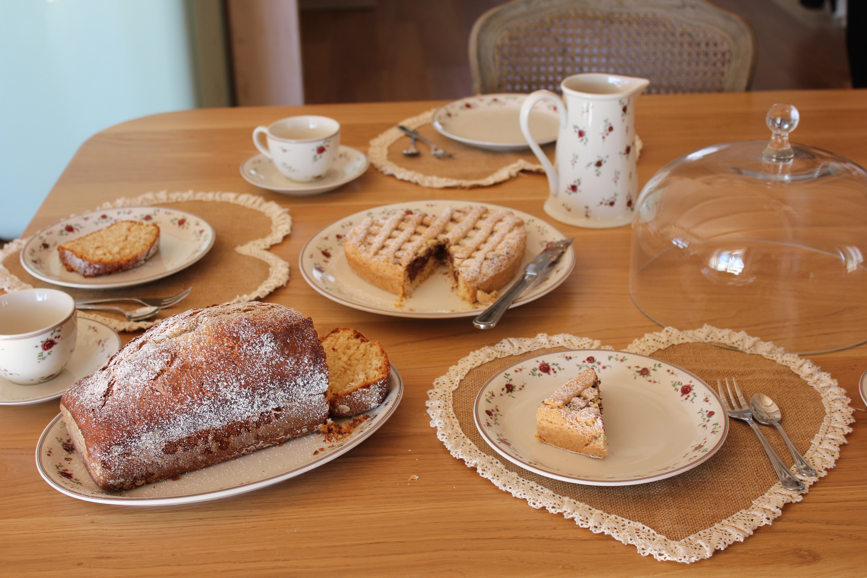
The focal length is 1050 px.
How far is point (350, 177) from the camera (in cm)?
132.6
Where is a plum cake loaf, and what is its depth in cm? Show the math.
Location: (198, 392)
Edges: (74, 439), (321, 348)
Size in pixels = √((321 − 74)² + (439 − 348)²) = 263 px
True size ≈ 20.8 cm
Distance from the camera = focal length × true size / size in pixels = 1050 × 20.8 / 263 = 83.0 cm
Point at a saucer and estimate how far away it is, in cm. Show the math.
Location: (288, 186)
Edges: (244, 178), (367, 169)
Size in pixels = √((367 − 244)² + (178 − 169)²) = 123 px
True size ≈ 15.8 cm
Distance from the camera = focal length × true size / size in pixels = 1050 × 15.8 / 123 = 134.9 cm
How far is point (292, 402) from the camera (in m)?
0.851
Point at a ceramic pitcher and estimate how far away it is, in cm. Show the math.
Location: (591, 149)
Edges: (589, 227), (593, 73)
Size in pixels = √((593 − 589)² + (227 − 73)²) = 154 px
True size ≈ 17.5 cm
Distance from the camera = focal length × true size / size in pixels = 1050 × 17.5 / 154 = 119.3 cm
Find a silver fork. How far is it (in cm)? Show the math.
Location: (135, 313)
Edges: (75, 307), (189, 294)
Size in pixels = √((189 − 75)² + (307 − 294)²) = 115 px
True size ≈ 11.5 cm
Distance from the camera = focal length × true size / size in pixels = 1050 × 11.5 / 115 = 105.0 cm
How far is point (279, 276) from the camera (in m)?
1.115
